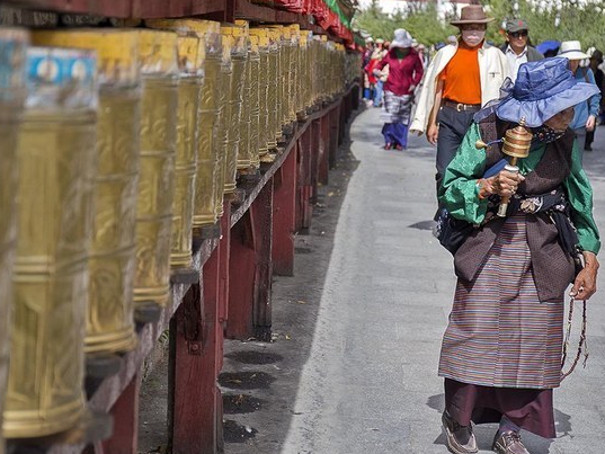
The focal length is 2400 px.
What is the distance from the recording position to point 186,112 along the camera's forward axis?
5.28m

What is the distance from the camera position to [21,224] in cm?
327

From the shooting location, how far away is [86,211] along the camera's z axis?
3.45m

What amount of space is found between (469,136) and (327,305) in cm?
599

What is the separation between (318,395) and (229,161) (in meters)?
3.79

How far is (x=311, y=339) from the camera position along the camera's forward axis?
13.4 metres

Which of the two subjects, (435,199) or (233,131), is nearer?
(233,131)

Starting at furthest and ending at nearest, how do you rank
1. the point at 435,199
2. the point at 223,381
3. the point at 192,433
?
1. the point at 435,199
2. the point at 223,381
3. the point at 192,433

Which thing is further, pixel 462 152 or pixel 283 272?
pixel 283 272

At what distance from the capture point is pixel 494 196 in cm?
918

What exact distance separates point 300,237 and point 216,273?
1177 cm

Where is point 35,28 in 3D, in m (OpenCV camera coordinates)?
(-0.44, -0.33, 3.95)

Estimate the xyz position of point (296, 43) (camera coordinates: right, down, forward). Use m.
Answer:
(-0.03, -1.00, 13.06)

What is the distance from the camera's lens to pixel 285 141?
12.5 metres

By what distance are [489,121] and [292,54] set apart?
3447mm

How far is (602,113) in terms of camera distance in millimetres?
53535

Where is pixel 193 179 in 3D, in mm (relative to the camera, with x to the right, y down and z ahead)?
(-249, -108, 5453)

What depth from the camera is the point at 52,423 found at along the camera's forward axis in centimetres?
347

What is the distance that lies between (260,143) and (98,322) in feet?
18.8

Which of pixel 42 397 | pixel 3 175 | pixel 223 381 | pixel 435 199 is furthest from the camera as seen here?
pixel 435 199

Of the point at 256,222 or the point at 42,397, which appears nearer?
the point at 42,397

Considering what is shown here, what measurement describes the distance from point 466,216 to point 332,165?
22577mm

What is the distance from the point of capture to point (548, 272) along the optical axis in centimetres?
918
